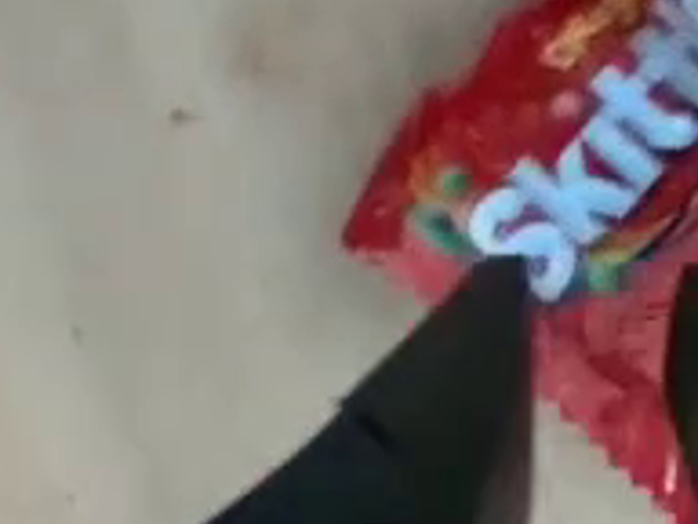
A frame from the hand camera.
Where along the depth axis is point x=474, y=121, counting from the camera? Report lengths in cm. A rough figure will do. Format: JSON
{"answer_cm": 12}
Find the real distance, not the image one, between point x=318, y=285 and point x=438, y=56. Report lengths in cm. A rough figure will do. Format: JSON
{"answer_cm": 4}
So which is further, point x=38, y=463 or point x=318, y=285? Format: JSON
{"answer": "point x=38, y=463"}
